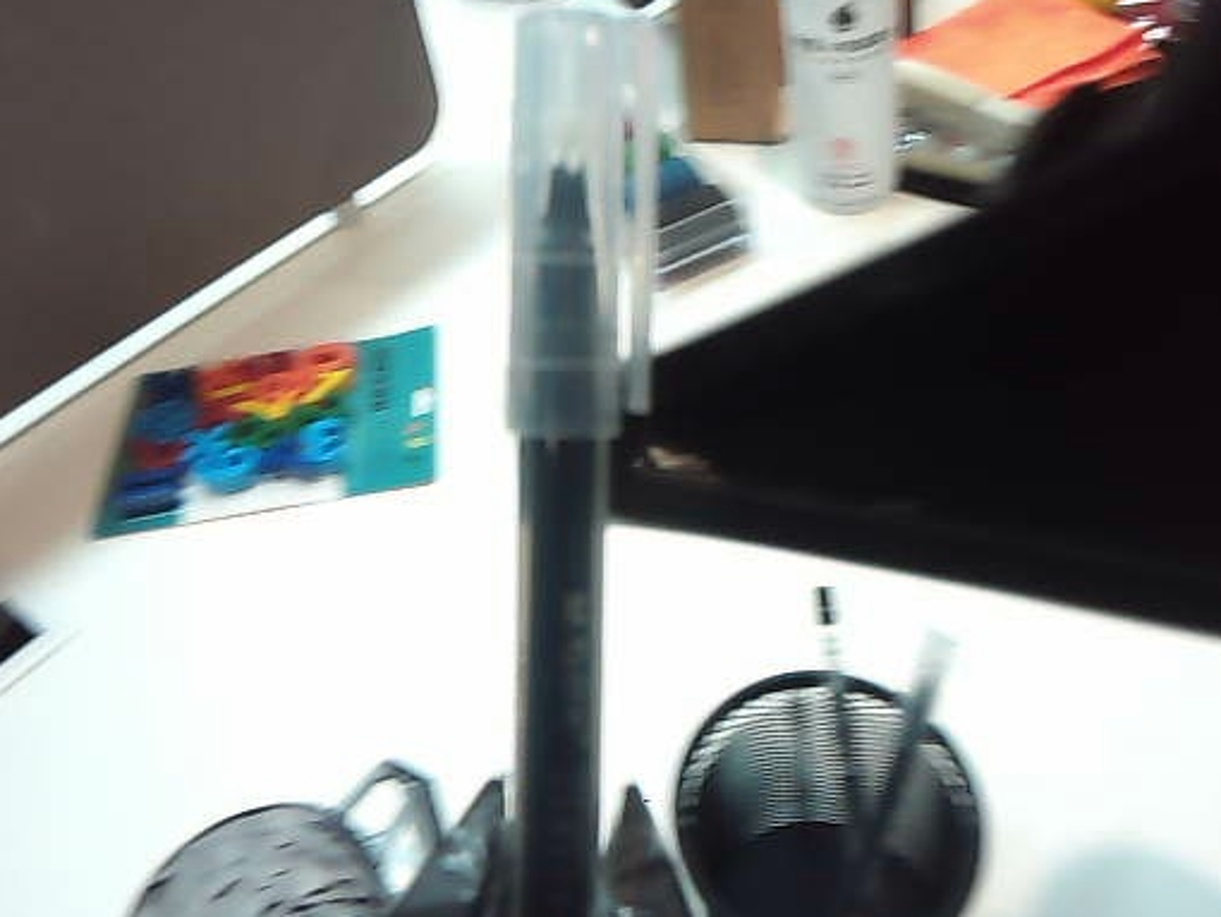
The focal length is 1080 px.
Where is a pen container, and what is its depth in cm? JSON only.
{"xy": [769, 820], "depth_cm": 40.4}
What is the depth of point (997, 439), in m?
0.10
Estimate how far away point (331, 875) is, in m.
0.36
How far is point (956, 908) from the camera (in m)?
0.29
